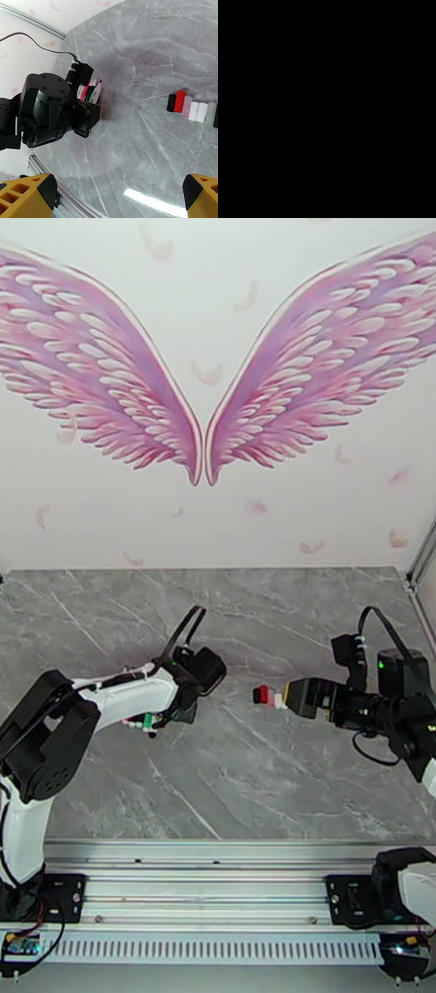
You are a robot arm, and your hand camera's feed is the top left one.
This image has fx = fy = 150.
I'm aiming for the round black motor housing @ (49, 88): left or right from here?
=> Left.
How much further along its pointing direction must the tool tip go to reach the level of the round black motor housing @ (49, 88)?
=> Approx. 5.0 inches.
